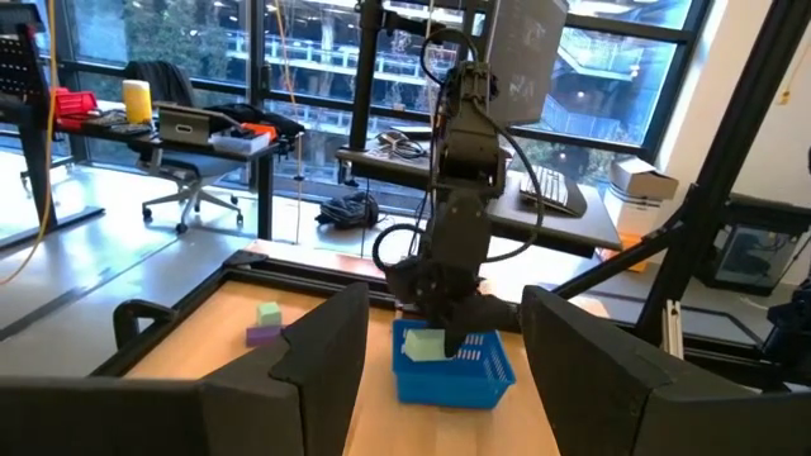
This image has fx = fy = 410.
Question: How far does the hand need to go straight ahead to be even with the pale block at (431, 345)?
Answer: 33.8 cm forward.

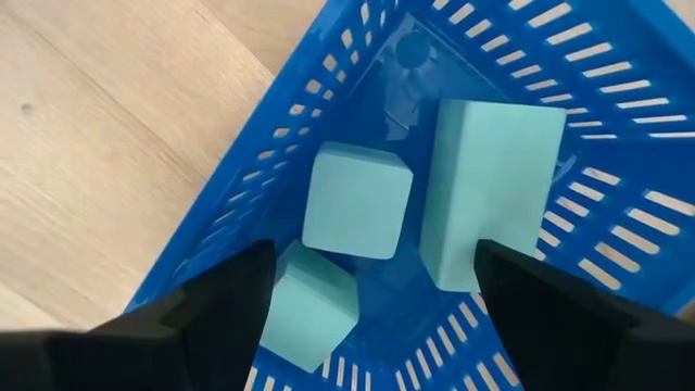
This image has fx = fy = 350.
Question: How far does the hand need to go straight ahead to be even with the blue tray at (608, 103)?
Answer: 1.7 cm forward.

